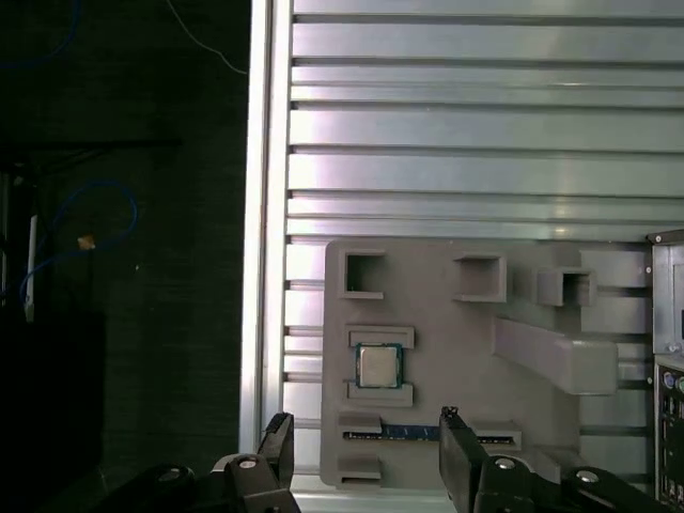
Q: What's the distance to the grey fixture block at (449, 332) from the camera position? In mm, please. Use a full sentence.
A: Looking through the camera, the grey fixture block at (449, 332) is about 358 millimetres away.
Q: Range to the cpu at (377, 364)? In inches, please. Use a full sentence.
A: Along the camera's viewing axis, the cpu at (377, 364) is 13.6 inches out.
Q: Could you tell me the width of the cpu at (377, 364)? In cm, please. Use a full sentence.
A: The physical width of the cpu at (377, 364) comes out to 3.5 centimetres.
